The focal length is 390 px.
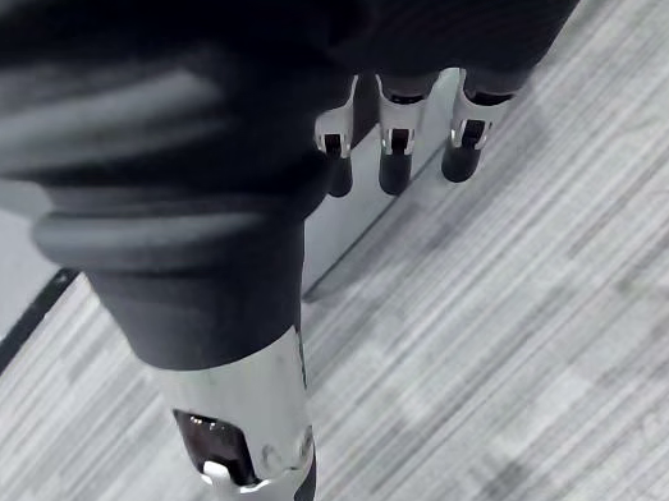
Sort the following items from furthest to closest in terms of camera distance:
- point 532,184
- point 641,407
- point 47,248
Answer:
point 532,184
point 641,407
point 47,248

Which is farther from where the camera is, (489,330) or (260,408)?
(489,330)

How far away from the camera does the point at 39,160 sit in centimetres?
5.2

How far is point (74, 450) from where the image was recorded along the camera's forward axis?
851 mm

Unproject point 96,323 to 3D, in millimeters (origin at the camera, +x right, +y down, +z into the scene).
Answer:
(-573, 179, 952)

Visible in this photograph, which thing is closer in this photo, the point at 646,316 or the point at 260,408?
the point at 260,408

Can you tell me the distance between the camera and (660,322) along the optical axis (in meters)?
0.442

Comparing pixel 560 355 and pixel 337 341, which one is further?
pixel 337 341

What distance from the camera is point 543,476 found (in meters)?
0.442

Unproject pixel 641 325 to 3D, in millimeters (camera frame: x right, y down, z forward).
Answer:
(377, 92, 450)

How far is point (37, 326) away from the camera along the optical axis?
3.394ft

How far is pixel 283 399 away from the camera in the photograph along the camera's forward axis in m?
0.067

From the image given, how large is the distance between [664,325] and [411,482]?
0.378 metres

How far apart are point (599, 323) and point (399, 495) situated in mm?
351

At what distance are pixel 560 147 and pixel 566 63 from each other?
148 millimetres

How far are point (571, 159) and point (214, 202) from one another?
629mm

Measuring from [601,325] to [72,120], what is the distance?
1.873ft

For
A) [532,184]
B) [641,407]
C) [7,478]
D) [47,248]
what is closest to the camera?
[47,248]

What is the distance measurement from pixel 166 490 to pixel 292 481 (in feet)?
2.639

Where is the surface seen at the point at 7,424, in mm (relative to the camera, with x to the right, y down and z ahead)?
(-840, 449, 995)

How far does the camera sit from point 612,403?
436 millimetres

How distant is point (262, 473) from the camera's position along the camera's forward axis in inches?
2.70

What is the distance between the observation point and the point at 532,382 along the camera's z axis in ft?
1.579
